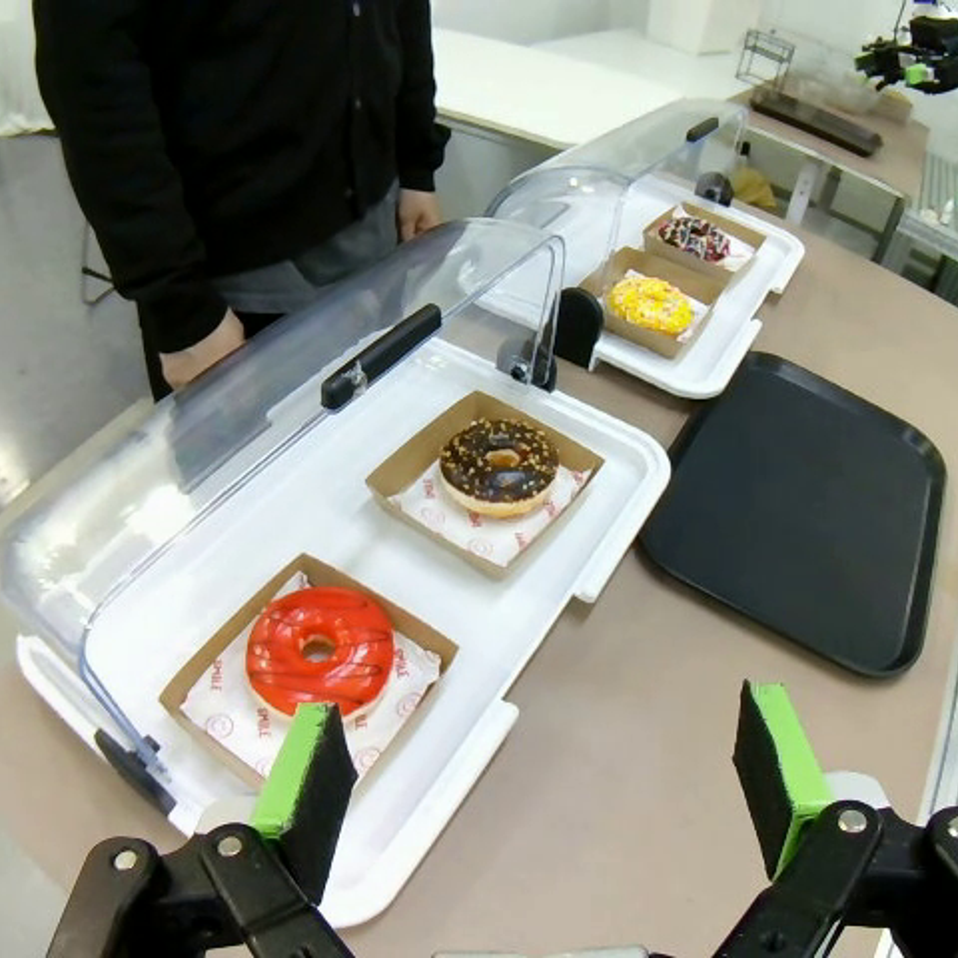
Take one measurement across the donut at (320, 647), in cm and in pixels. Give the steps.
True size ≈ 9.2 cm
Edges: (248, 648), (394, 653)
Size in the image = √((394 - 248)² + (653 - 648)²) = 146 px
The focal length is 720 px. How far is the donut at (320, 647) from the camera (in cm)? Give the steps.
Distance = focal length × true size / size in the image = 720 × 9.2 / 146 = 45.4 cm
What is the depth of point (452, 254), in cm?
47.3
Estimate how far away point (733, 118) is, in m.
0.845
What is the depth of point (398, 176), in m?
0.798
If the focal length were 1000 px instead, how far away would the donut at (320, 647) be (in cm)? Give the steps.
Distance = focal length × true size / size in the image = 1000 × 9.2 / 146 = 63.0 cm
